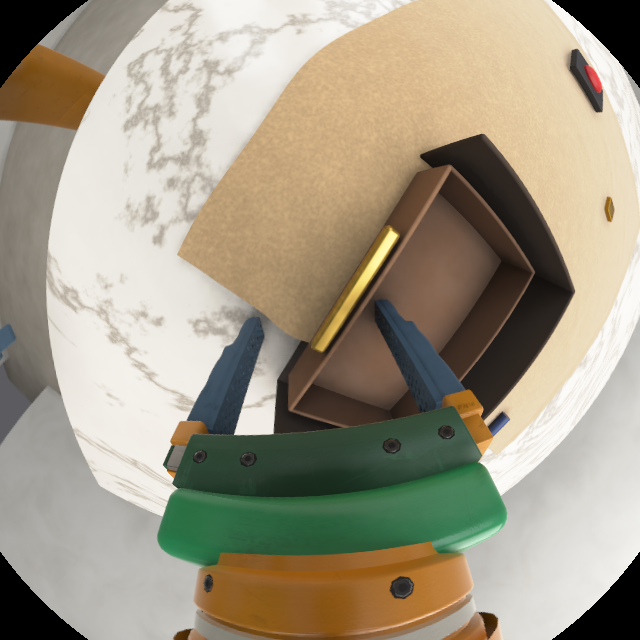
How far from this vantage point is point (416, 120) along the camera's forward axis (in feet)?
0.38

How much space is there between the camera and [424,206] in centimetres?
10.4

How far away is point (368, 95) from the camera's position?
10.6cm

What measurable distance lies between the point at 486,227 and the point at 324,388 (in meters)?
0.18

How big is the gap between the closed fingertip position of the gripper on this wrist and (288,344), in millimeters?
35

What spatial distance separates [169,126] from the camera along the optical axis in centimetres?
10.3

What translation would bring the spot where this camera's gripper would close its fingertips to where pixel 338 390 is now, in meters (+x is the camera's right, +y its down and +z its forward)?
(0.017, 0.061, 0.028)

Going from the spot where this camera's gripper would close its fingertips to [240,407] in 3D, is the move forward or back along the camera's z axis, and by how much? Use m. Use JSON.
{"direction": "back", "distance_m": 0.062}

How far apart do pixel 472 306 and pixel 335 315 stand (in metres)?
0.13

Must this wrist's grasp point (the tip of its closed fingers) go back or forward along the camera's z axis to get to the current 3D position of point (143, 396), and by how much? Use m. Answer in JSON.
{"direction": "forward", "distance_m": 0.029}

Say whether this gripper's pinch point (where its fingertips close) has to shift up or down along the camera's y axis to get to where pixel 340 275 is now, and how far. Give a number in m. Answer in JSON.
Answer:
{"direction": "up", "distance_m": 0.029}

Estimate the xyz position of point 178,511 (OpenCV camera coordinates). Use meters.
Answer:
(-0.034, 0.046, 0.036)

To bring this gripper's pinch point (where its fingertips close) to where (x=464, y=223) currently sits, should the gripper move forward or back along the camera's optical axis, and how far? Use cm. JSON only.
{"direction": "back", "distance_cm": 2.5}

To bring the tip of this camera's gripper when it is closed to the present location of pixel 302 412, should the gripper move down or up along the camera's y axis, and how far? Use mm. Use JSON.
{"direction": "down", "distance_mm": 64}

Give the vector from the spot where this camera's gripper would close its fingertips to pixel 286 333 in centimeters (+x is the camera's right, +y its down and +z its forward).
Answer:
(-2.4, 1.1, 1.2)

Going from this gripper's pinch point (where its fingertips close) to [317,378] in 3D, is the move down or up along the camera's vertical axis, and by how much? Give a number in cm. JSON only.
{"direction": "down", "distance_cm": 4.8}

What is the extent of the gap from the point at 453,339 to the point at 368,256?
0.401ft

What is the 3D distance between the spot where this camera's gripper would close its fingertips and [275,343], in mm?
41

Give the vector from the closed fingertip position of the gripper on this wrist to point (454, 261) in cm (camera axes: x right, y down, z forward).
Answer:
(10.3, -4.3, -1.3)

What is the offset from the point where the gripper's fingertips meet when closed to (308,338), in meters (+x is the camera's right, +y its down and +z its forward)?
(-0.007, 0.014, 0.005)
